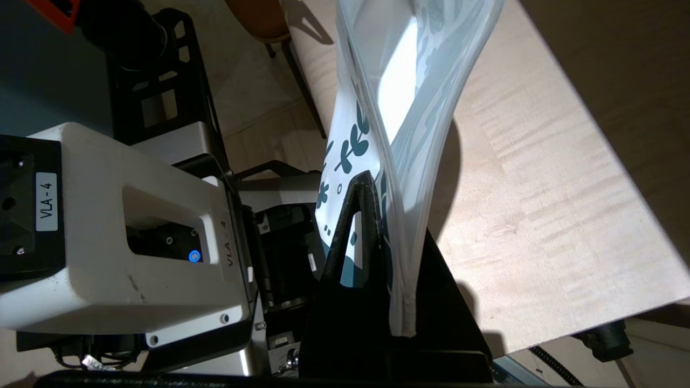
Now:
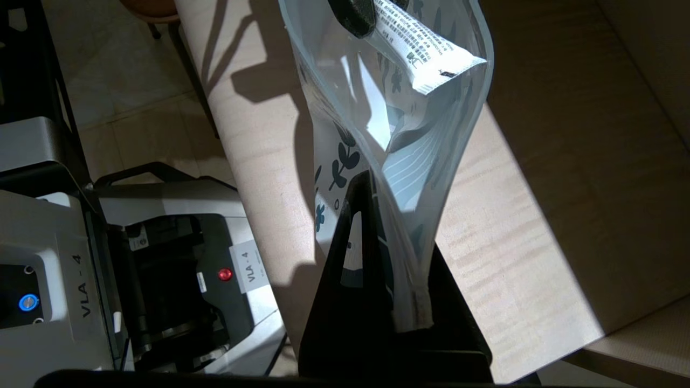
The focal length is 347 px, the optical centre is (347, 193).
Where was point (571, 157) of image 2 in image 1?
[662, 111]
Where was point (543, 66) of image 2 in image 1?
[629, 22]
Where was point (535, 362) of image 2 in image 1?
[614, 312]
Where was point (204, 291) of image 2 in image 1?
[314, 270]
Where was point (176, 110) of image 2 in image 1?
[289, 116]
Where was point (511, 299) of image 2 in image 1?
[587, 251]
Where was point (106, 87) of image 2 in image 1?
[236, 103]
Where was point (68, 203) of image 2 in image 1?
[216, 184]
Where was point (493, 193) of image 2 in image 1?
[568, 152]
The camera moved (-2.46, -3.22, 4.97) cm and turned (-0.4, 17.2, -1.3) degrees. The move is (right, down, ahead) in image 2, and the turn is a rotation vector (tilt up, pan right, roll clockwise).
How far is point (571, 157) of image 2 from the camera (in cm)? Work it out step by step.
Match in image 1: (662, 111)
Lens distortion: small
With the camera's turn undone = (662, 111) rotated by (0.4, -17.2, 1.3) degrees = (511, 129)
Parallax in x = 511 - 571 = -60 px
Pixels from centre = 511 - 347 = 164 px
Depth = (focal length * move right - pixels from centre * move ahead) / parallax = (347 * (-2.46) - 164 * 4.97) / (-60) = (-853.62 - 815.08) / (-60) = -1668.7 / (-60) = 27.8 cm
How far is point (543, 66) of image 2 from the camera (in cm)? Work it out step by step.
Match in image 1: (629, 22)
Lens distortion: small
With the camera's turn undone = (629, 22) rotated by (0.4, -17.2, 1.3) degrees = (490, 52)
Parallax in x = 490 - 543 = -53 px
Pixels from centre = 490 - 347 = 143 px
Depth = (focal length * move right - pixels from centre * move ahead) / parallax = (347 * (-2.46) - 143 * 4.97) / (-53) = (-853.62 - 710.71) / (-53) = -1564.33 / (-53) = 29.5 cm
